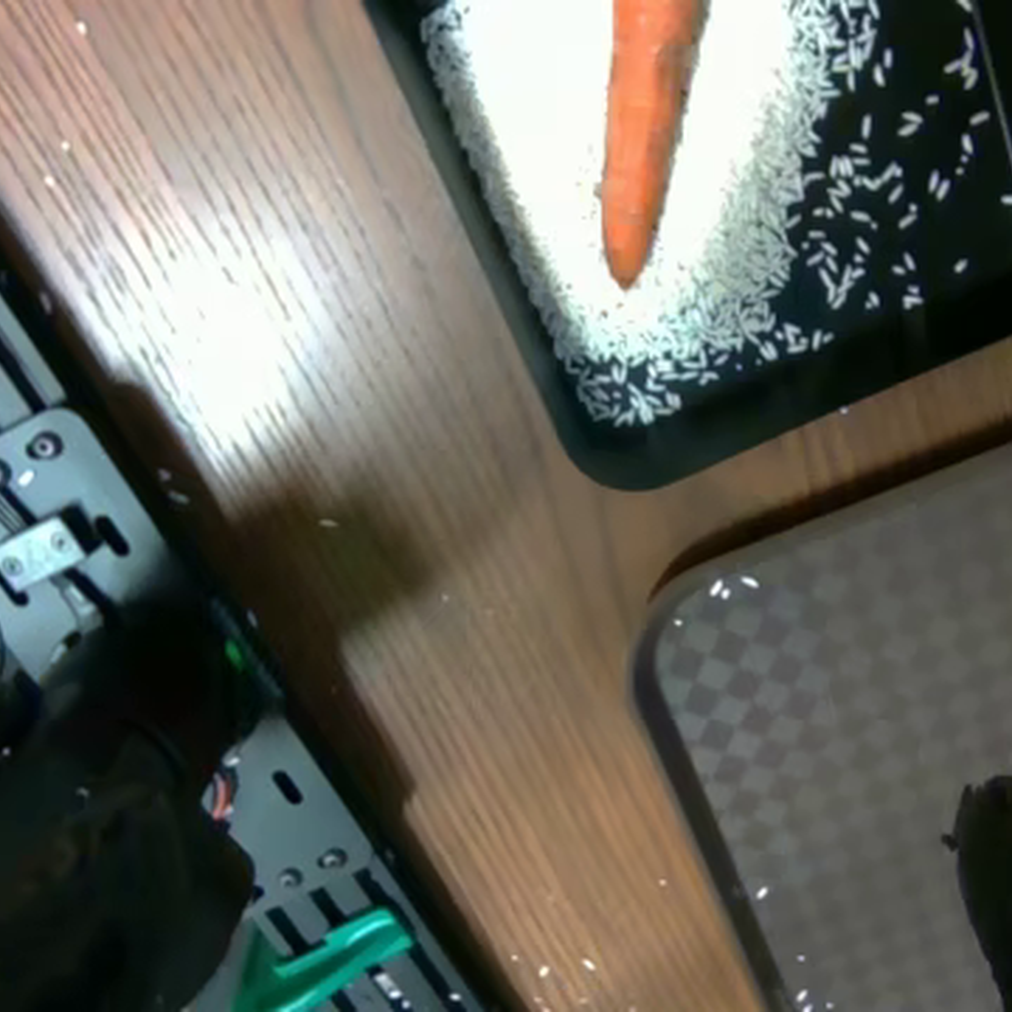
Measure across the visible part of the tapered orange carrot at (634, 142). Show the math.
Physical size ≈ 2.2 cm
Opposite edges: (606, 140), (676, 145)
Size in pixels = sqrt((676 - 606)^2 + (145 - 140)^2) = 70 px
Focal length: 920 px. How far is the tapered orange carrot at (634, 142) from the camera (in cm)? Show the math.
Depth = focal length * physical size / size in pixels = 920 * 2.2 / 70 = 28.9 cm
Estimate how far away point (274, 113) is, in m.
0.288
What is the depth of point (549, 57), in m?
0.284
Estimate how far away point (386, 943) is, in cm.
36.4
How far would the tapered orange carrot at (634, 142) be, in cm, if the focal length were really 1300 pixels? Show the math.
Depth = focal length * physical size / size in pixels = 1300 * 2.2 / 70 = 40.9 cm
